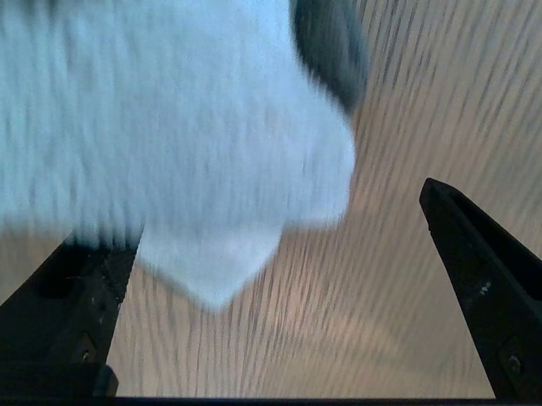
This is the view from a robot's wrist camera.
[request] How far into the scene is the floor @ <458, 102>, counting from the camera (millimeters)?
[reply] roughly 147 mm
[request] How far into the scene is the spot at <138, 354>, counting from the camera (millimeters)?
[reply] roughly 223 mm
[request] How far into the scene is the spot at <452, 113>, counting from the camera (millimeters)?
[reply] roughly 149 mm
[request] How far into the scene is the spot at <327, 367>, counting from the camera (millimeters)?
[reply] roughly 233 mm
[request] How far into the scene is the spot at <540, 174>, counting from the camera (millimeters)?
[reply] roughly 164 mm
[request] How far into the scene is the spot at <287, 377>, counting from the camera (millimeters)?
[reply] roughly 238 mm
